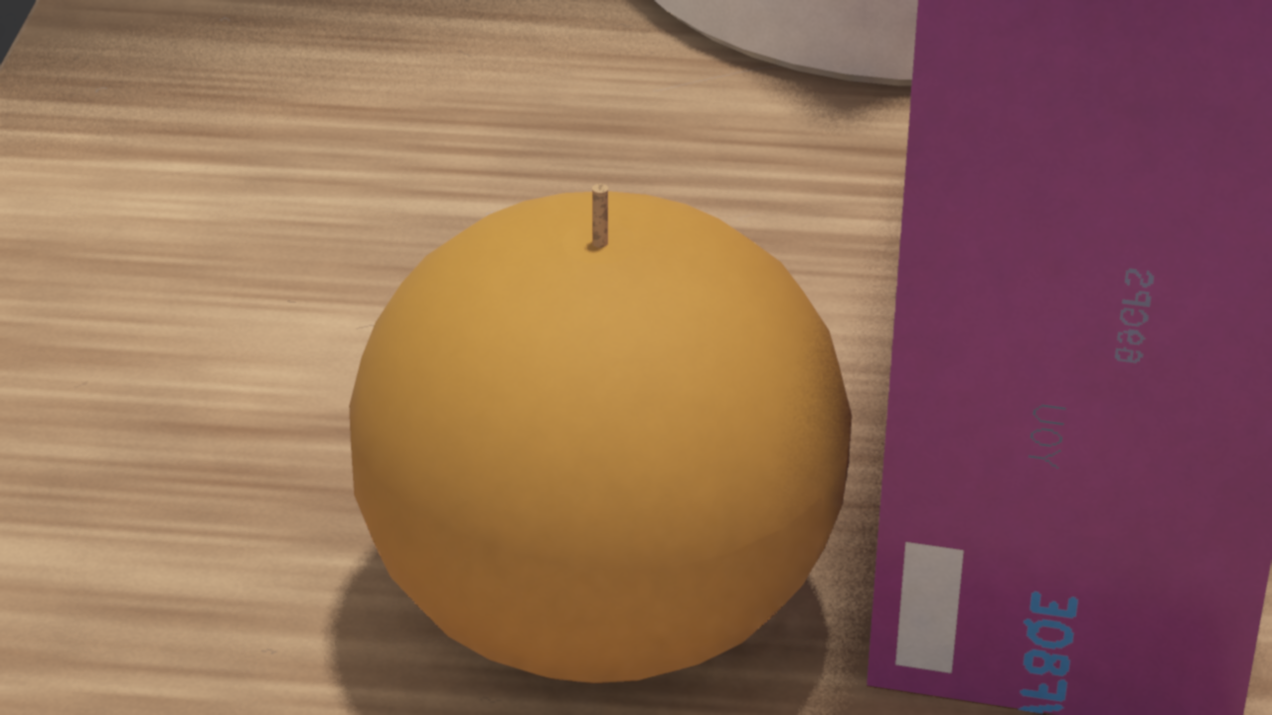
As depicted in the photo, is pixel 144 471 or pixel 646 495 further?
pixel 144 471

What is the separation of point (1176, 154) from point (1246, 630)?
0.09m

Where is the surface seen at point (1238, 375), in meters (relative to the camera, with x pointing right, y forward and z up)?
(0.089, 0.419, -0.003)

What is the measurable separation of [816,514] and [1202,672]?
0.223 feet

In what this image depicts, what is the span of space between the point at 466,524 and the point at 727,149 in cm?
19.7

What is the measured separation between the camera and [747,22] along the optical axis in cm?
63.2

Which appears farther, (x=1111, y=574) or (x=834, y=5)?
(x=834, y=5)

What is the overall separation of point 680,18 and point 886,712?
0.23 metres

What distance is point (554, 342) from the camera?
42.9 cm

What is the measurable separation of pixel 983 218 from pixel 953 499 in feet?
0.17

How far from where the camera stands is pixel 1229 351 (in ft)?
1.37

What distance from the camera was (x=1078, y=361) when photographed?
42.4 centimetres

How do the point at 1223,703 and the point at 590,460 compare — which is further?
the point at 1223,703

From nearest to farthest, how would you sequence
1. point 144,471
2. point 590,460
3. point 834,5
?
point 590,460
point 144,471
point 834,5

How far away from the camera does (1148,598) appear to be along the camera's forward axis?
1.467ft

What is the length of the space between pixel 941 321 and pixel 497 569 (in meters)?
0.08

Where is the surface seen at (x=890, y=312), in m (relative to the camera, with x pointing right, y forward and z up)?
(0.051, 0.560, 0.009)

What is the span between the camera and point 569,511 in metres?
0.42

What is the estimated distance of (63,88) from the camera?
62.8cm

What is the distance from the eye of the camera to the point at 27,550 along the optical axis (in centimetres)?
49.9

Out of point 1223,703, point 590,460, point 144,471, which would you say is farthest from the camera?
point 144,471

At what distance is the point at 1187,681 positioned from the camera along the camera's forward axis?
45.5cm

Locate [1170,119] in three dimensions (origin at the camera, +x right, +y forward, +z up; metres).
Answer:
(0.075, 0.397, 0.033)
